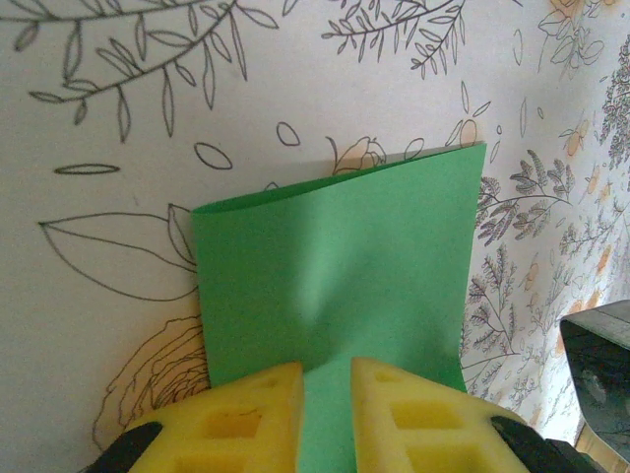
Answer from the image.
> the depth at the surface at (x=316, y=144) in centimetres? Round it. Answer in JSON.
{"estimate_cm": 8}
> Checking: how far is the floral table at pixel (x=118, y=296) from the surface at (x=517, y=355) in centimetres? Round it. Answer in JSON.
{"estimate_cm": 20}
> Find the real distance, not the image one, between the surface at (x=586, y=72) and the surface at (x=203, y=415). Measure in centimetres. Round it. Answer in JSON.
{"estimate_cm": 19}
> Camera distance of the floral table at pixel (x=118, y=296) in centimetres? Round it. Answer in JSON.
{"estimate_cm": 6}
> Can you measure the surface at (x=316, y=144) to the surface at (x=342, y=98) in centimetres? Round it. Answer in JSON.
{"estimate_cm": 1}
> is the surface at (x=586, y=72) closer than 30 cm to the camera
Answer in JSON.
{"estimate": true}
